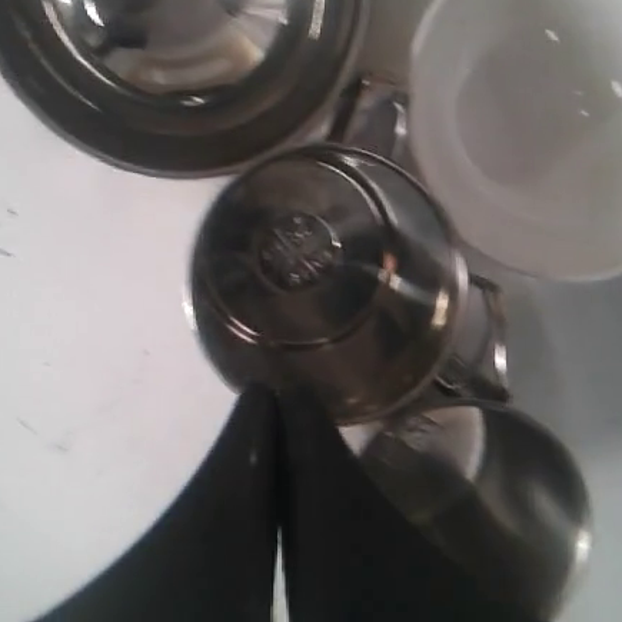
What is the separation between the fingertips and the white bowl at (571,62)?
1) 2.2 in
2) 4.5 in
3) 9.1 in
3)
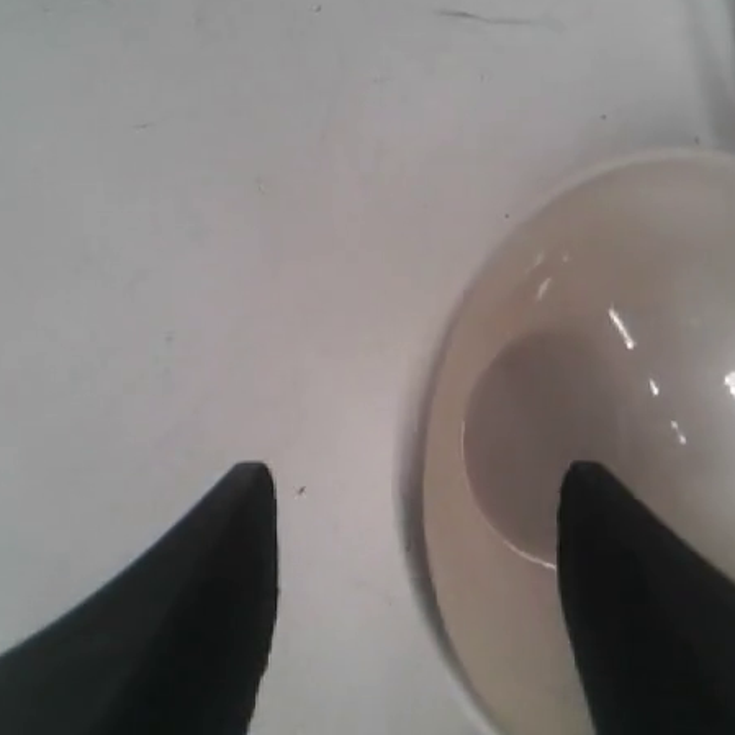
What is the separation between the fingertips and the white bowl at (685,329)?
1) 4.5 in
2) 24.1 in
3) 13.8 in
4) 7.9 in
1)
